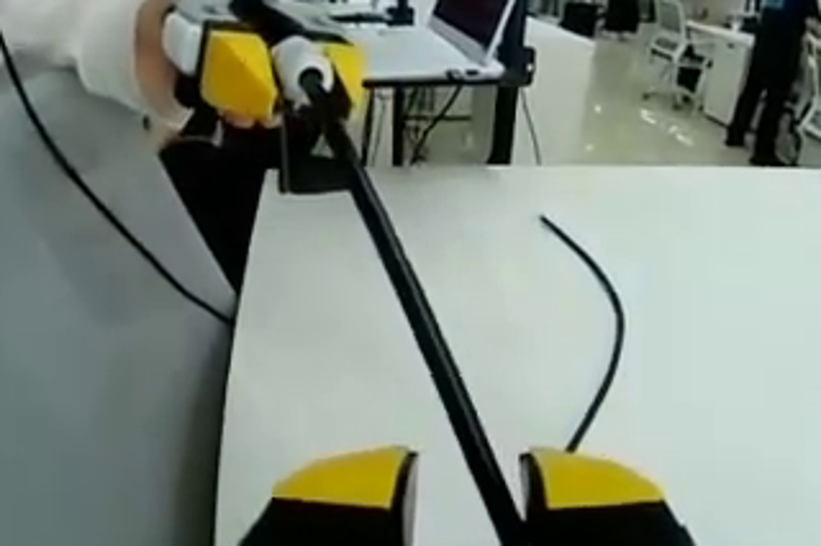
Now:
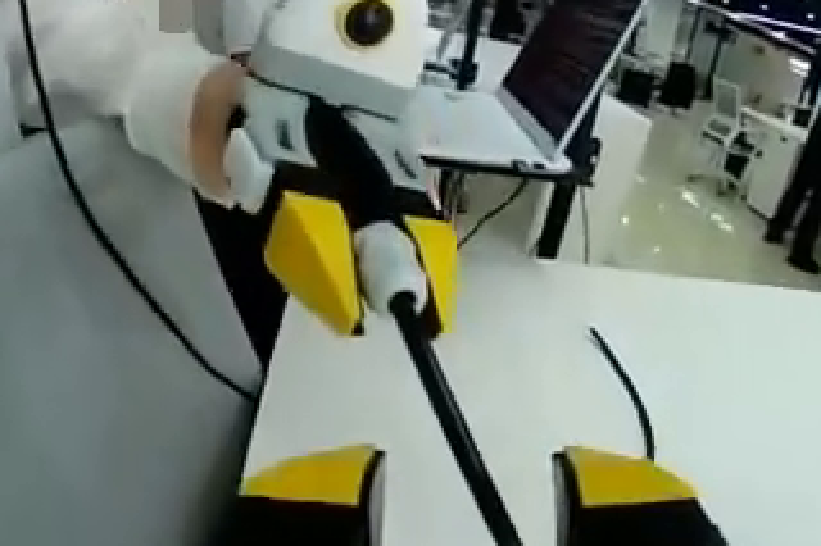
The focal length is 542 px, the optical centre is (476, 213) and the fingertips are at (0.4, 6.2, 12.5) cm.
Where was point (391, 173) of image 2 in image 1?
[304, 24]
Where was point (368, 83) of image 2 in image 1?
out of view
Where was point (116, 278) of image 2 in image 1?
[87, 210]
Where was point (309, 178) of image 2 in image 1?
[233, 26]
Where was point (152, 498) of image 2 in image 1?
[141, 419]
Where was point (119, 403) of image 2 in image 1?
[101, 327]
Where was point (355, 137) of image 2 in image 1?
[274, 11]
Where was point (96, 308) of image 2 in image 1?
[71, 243]
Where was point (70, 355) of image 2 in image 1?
[51, 281]
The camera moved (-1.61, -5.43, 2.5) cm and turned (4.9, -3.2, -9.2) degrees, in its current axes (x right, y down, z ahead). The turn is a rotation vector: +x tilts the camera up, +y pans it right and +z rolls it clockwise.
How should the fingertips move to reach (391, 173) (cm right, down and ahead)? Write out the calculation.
Same point in image 1: (304, 24)
Lens distortion: too large to triangulate
Estimated depth ~ 20.7 cm
Right of the camera = (x - centre x) * depth / focal length = (391 - 476) * 20.7 / 542 = -3.2 cm
Down from the camera = (y - centre y) * depth / focal length = (173 - 213) * 20.7 / 542 = -1.5 cm
From the fingertips = (right, down, depth) - fingertips = (-3.2, -1.5, 20.7) - (0.4, 6.2, 12.5) = (-3.6, -7.7, 8.2) cm
Between the fingers? no
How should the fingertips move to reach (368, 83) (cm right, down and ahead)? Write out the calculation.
Same point in image 1: out of view, so can't triangulate
Estimated depth ~ 22.8 cm
Right of the camera ~ -4.7 cm
Down from the camera ~ -5.7 cm
From the fingertips = (right, down, depth) - fingertips = (-4.7, -5.7, 22.8) - (0.4, 6.2, 12.5) = (-5.1, -11.9, 10.3) cm
Between the fingers? no
